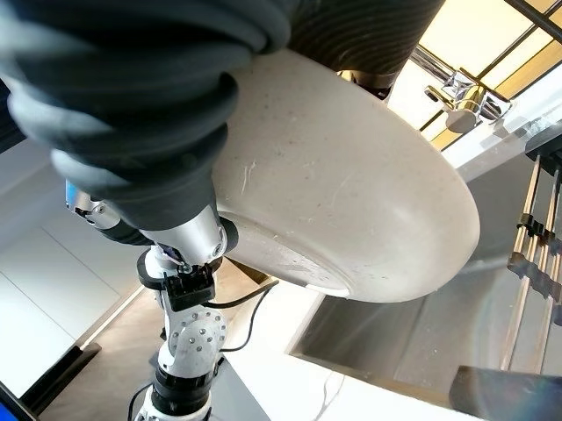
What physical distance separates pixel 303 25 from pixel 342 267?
0.089m

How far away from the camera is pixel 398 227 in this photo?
0.107 metres

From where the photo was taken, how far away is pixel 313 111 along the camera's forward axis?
0.261ft

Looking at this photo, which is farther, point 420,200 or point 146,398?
point 146,398

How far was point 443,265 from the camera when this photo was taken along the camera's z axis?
0.398 ft

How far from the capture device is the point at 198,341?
0.331 meters

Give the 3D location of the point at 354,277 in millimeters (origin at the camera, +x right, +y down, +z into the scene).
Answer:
(40, 25, 127)

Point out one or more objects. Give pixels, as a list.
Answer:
- plate [352, 202]

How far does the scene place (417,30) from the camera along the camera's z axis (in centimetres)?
9.2

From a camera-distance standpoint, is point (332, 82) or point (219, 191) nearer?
point (332, 82)

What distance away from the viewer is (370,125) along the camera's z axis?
8.2cm

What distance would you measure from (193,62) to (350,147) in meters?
0.058

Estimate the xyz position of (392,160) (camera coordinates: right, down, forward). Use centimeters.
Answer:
(4.2, -2.1, 9.4)

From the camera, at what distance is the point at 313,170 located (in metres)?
0.096

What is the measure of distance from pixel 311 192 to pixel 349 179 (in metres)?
0.014

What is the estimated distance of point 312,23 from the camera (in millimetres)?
85

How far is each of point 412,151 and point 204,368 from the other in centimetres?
34.3

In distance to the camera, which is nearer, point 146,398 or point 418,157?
point 418,157
